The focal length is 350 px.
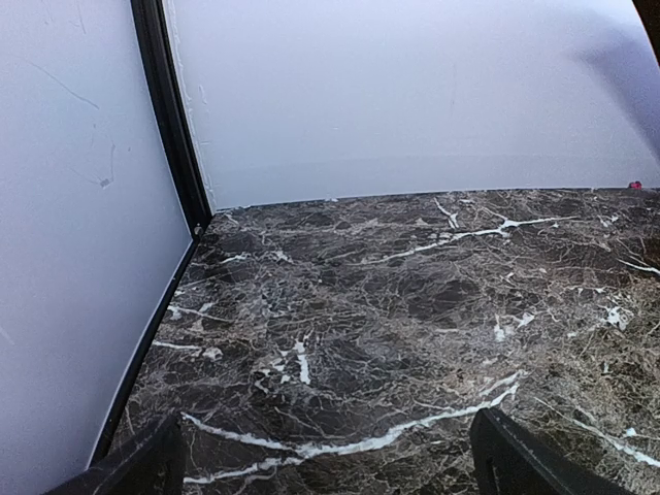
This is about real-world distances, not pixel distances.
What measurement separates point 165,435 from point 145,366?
199mm

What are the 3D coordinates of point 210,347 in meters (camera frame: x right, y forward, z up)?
(-0.087, 0.263, -0.077)

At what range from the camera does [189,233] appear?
0.46m

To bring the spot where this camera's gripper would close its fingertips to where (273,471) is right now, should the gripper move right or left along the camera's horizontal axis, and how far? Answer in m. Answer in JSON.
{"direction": "left", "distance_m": 0.030}

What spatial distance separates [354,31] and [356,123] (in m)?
0.12

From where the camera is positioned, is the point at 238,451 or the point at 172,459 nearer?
the point at 172,459

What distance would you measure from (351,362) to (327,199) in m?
0.28

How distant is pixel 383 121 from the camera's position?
417 millimetres

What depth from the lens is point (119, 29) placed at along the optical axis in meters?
0.30

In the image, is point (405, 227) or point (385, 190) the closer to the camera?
point (405, 227)

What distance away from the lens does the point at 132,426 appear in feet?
0.66

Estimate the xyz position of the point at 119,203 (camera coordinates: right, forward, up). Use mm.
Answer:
(-207, 320, 46)

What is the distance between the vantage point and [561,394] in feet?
0.61

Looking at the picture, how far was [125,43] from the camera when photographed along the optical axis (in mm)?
315

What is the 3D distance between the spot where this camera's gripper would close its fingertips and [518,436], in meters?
0.05

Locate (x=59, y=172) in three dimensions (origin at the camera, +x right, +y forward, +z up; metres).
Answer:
(-0.216, 0.232, 0.063)

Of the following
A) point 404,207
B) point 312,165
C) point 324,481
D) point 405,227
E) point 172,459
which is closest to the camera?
point 172,459

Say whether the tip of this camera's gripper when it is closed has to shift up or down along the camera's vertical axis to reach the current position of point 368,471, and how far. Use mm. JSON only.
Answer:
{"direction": "down", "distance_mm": 71}

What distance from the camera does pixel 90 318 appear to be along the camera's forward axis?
257 mm

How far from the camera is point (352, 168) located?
454 millimetres

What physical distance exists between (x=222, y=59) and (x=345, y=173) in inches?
8.59

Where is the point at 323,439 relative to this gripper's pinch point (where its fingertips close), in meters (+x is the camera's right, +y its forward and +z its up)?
(-0.001, 0.099, -0.060)

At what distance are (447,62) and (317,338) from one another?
35.0 cm

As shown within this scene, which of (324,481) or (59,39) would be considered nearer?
(324,481)

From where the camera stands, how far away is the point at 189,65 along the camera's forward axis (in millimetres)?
383

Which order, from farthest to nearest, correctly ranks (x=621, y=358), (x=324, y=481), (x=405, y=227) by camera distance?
(x=405, y=227)
(x=621, y=358)
(x=324, y=481)

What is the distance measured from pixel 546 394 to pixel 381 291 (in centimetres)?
15.7
